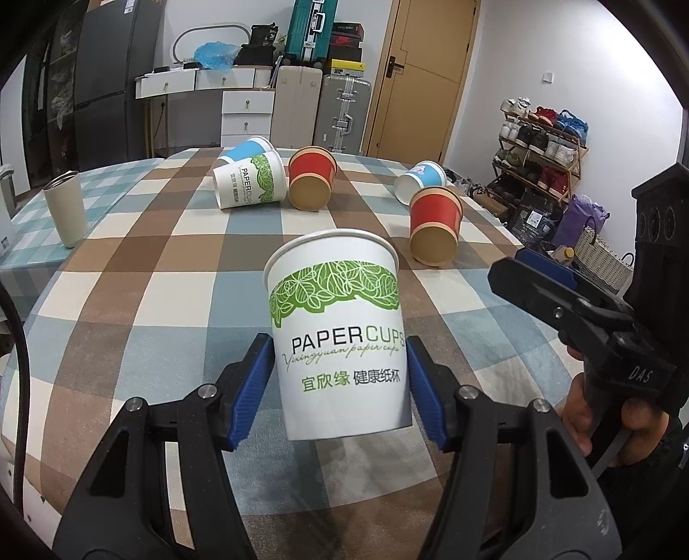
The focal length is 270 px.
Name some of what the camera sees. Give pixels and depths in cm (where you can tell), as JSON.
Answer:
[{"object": "grey tumbler", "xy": [65, 209]}, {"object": "shoe rack", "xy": [543, 147], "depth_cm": 127.1}]

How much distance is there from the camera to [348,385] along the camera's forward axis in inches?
3.55

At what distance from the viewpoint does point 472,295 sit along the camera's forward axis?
0.858ft

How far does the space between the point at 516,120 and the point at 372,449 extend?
7.718 ft

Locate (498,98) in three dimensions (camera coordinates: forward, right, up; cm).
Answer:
(186.4, 160.4, 175.3)

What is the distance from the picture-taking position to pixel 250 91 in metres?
1.403

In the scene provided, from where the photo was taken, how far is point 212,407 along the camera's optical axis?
67 mm

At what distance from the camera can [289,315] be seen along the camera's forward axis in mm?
109

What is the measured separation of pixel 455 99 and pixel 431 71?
0.456 metres

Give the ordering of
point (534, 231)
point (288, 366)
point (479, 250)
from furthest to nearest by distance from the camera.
1. point (534, 231)
2. point (479, 250)
3. point (288, 366)

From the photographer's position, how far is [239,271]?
0.755ft

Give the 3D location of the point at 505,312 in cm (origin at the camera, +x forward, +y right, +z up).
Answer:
(24.8, 18.4, -4.4)

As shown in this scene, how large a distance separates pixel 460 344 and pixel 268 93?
6.130 ft

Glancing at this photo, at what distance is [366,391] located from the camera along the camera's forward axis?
0.295 feet

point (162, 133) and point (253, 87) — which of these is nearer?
point (253, 87)

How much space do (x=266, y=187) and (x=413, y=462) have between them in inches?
12.36

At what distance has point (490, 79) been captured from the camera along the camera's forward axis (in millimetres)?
1896

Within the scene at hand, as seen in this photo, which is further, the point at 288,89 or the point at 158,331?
the point at 288,89
